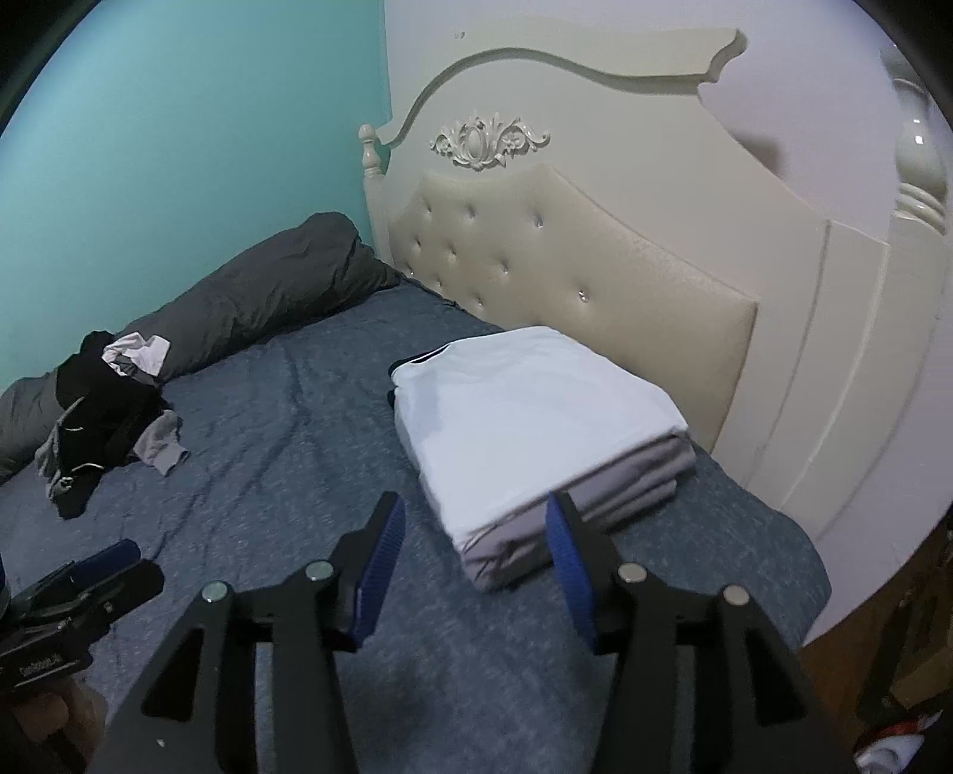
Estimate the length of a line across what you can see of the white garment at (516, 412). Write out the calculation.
Real size ~ 24.1 cm
Edges: (416, 466), (612, 362)
Size in pixels = sqrt((612 - 416)**2 + (466 - 362)**2) = 222 px
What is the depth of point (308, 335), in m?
0.91
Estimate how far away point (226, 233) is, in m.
0.92
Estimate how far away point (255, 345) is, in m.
0.90
